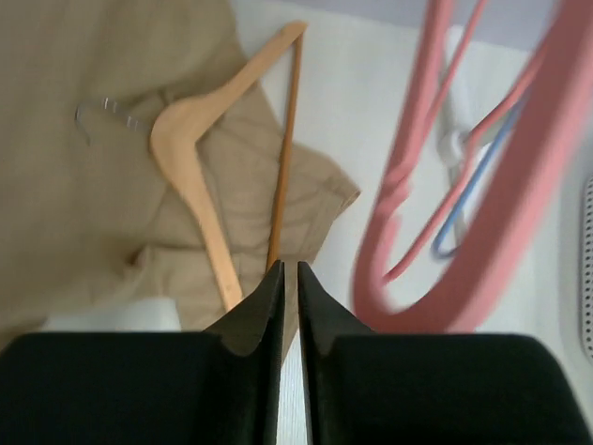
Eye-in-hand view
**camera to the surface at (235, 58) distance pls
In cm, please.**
44.3 cm

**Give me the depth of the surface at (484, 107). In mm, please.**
540 mm

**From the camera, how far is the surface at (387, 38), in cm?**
52.7 cm

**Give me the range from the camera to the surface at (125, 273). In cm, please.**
31.7 cm

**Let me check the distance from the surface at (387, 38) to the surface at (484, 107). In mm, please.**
176 mm

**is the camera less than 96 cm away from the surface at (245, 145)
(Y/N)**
Y

